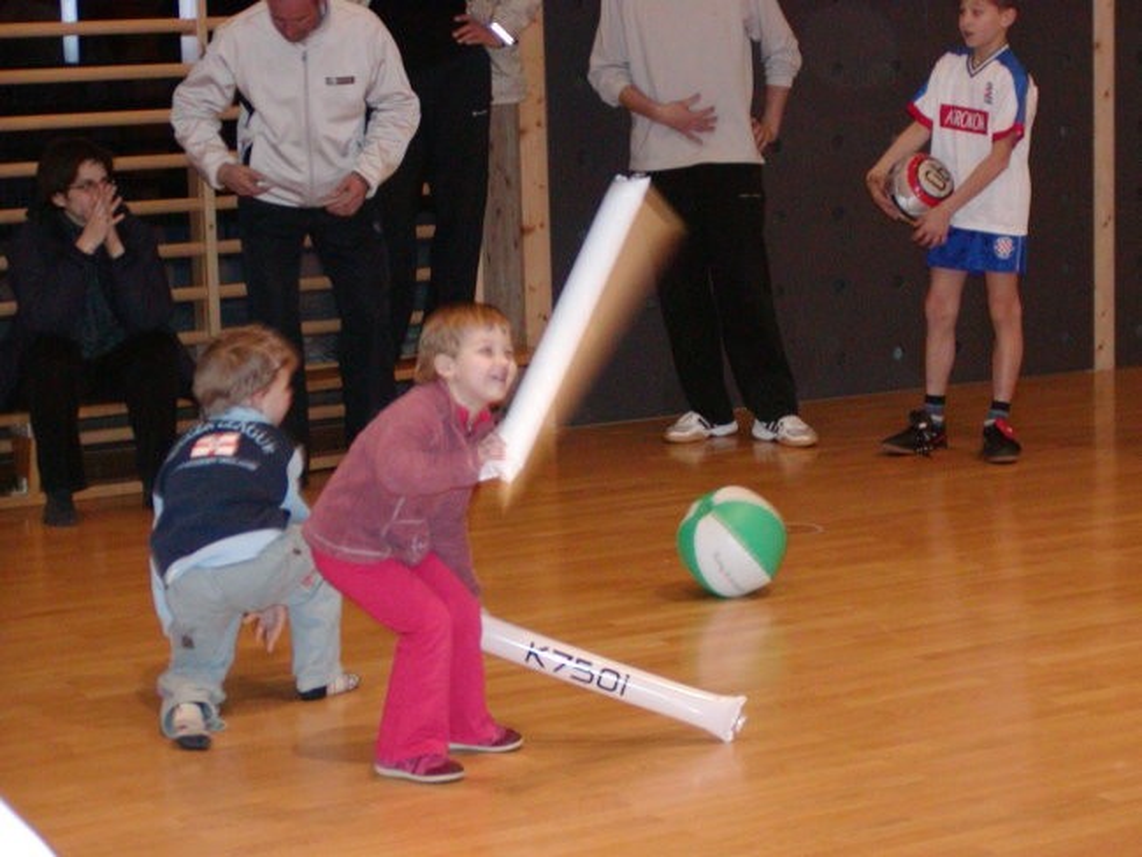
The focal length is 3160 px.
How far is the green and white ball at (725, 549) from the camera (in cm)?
764.8
